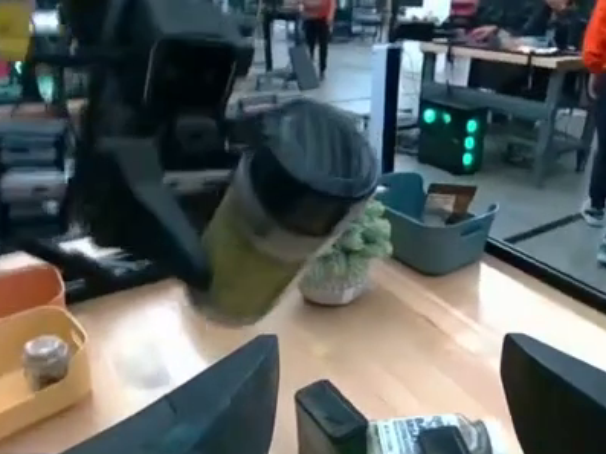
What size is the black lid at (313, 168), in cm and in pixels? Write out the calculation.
Real size ≈ 4.3 cm
Edges: (266, 117), (350, 208)
Apparent size = √((350 - 266)² + (208 - 117)²) = 124 px
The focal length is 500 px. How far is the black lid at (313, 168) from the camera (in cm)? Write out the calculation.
Distance = focal length · real size / apparent size = 500 · 4.3 / 124 = 17.3 cm
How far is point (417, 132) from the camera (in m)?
4.229
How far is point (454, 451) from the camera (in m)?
0.321
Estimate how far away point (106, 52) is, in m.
0.267
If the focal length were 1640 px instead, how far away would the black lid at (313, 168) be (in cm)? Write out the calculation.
Distance = focal length · real size / apparent size = 1640 · 4.3 / 124 = 56.9 cm
